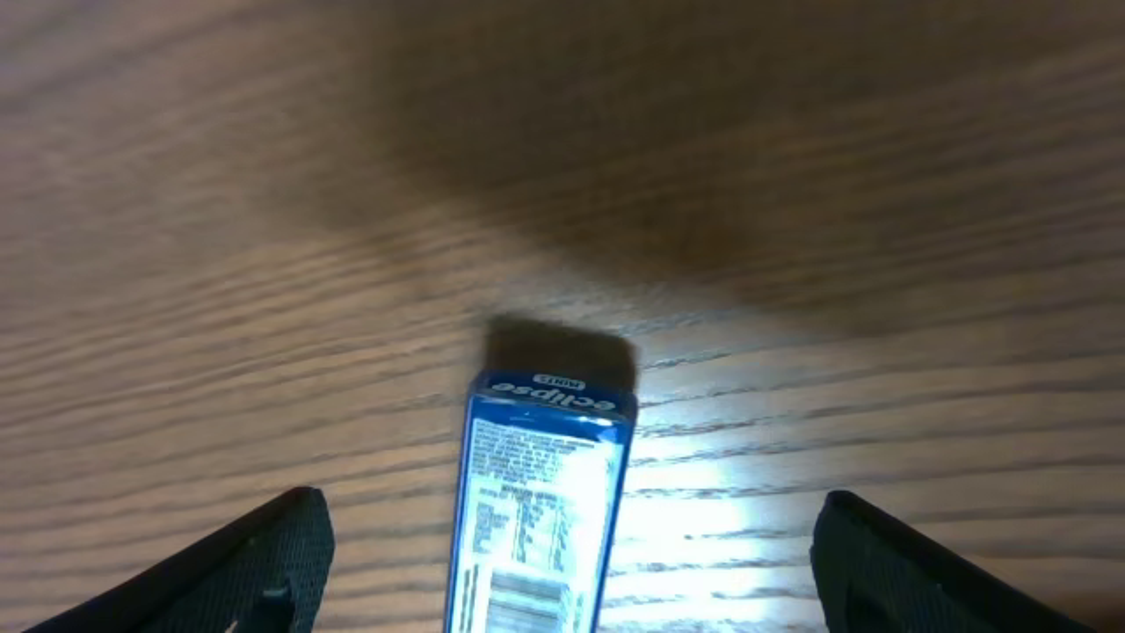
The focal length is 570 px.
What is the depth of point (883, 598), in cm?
7.5
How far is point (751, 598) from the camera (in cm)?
15.7
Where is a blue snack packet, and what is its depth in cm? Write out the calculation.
Pixel: (549, 422)
Endpoints: (459, 499), (614, 515)
Apparent span = √((614 - 459)² + (515 - 499)²) = 156 px
Physical span ≈ 3.7 cm
Distance from the camera = focal length · physical span / apparent span = 570 · 3.7 / 156 = 13.5 cm
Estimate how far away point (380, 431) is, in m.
0.163
